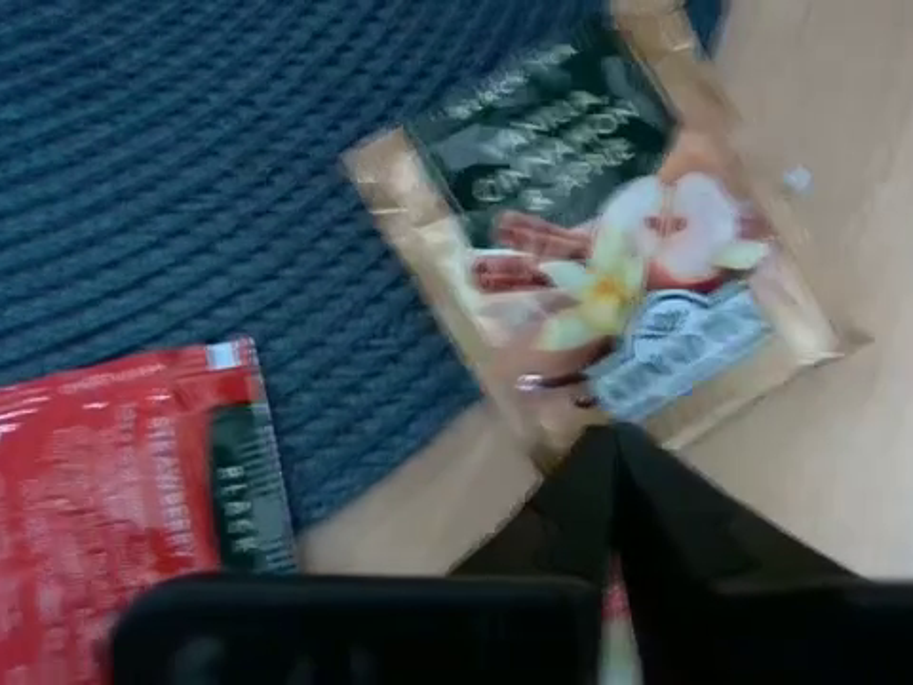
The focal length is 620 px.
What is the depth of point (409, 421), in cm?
10.2
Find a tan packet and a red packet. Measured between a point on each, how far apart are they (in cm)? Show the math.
Tan packet: pixel (588, 231), depth ≈ 10.3 cm
Red packet: pixel (107, 472), depth ≈ 9.0 cm
Difference across the image ≈ 8.1 cm
Depth difference = 10.3 - 9.0 = 1.3 cm
Total distance = √(difference across the image² + depth difference²) = √(8.1² + 1.3²) = 8.2 cm
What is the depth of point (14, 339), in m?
0.10
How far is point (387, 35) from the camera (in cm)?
11.4
